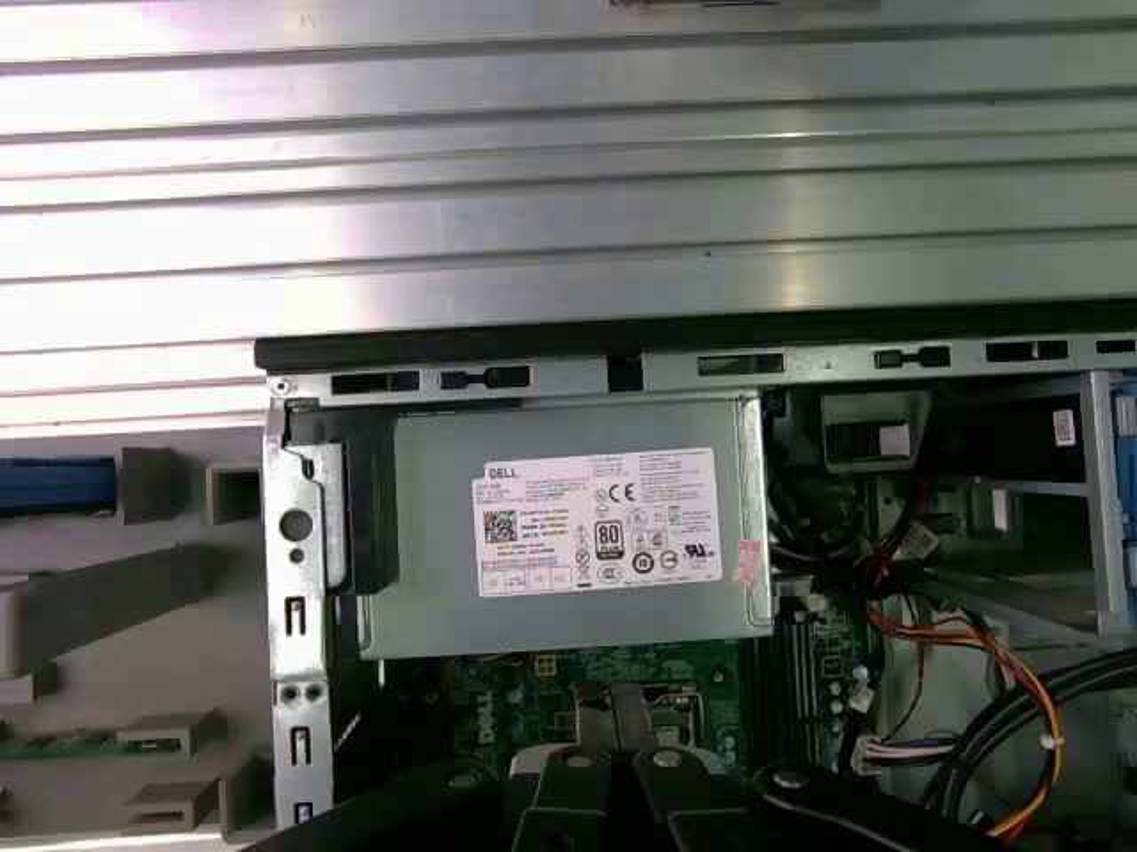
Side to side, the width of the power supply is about 8 centimetres.
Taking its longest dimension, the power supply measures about 12 centimetres.
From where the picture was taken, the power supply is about 22 centimetres away.
